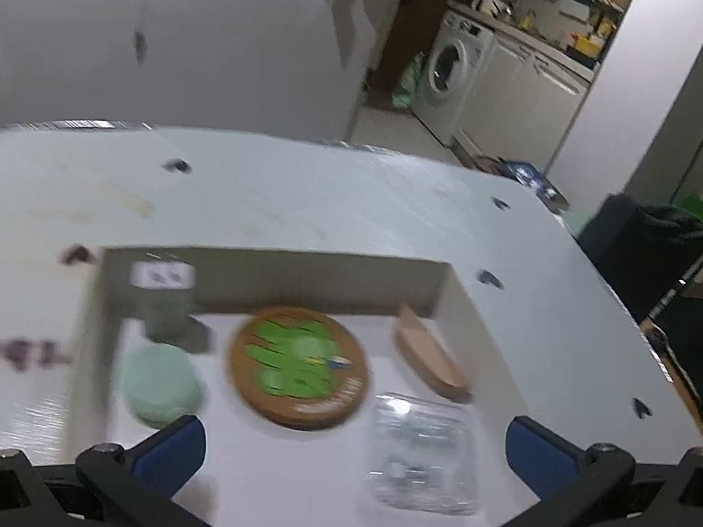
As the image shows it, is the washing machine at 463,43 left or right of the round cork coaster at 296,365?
Right
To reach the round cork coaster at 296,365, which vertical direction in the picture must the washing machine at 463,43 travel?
Down
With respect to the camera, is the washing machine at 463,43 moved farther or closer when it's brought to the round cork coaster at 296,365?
Closer
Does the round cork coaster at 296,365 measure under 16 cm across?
Yes
